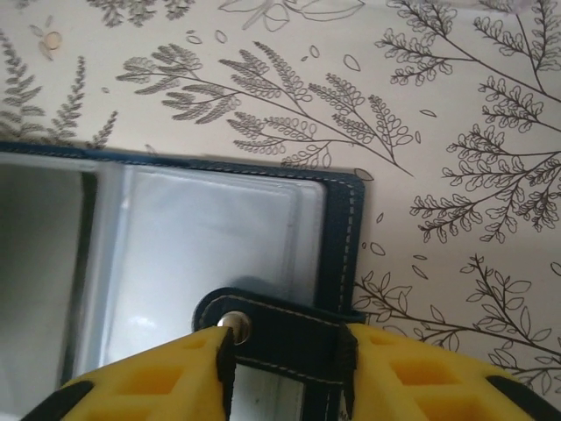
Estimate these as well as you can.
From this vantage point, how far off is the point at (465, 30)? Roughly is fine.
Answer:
4 inches
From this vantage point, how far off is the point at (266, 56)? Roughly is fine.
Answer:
5 inches
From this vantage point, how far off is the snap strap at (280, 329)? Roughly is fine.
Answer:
4 inches
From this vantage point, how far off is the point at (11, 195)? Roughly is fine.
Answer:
5 inches
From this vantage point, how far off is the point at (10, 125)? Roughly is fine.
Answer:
5 inches
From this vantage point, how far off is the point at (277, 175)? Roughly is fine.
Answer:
4 inches
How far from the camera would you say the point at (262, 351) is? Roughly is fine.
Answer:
4 inches
